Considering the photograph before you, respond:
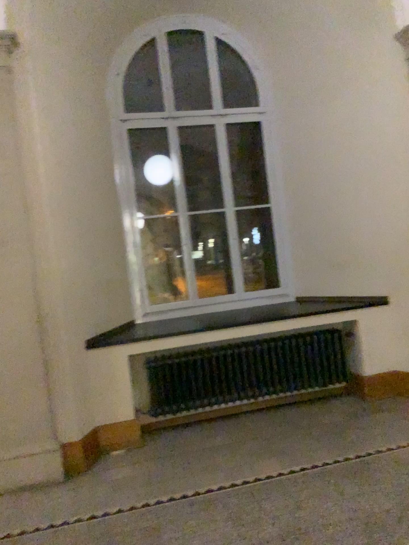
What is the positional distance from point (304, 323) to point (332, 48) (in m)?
2.72

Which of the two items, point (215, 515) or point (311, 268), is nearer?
point (215, 515)

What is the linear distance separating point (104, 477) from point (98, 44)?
4.00m

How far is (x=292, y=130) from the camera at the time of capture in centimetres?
498

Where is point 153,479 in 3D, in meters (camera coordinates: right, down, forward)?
(-0.35, 1.47, 3.16)

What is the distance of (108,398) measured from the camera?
151 inches

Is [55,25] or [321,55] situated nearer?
[55,25]

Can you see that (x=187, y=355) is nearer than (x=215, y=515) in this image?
No

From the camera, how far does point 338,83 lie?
176 inches

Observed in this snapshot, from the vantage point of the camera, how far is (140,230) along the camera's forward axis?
4.96 m

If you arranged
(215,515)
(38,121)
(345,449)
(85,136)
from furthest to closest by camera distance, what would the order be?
(85,136) > (38,121) > (345,449) > (215,515)

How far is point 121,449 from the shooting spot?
3748 millimetres

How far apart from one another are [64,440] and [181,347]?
1163 millimetres

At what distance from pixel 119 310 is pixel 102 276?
489 mm

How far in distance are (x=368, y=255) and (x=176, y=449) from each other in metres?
2.52

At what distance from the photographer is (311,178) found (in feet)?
16.0

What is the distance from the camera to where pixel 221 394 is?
4.12 meters

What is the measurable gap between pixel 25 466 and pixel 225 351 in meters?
1.81

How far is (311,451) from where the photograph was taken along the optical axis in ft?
10.8

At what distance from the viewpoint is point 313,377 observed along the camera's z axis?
4.30 metres

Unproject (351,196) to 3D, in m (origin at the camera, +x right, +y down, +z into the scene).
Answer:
(1.46, -0.70, 4.50)

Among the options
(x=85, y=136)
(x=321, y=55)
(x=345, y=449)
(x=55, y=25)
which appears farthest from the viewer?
(x=321, y=55)

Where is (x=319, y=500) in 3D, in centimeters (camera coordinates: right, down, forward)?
(67, 136, 264)
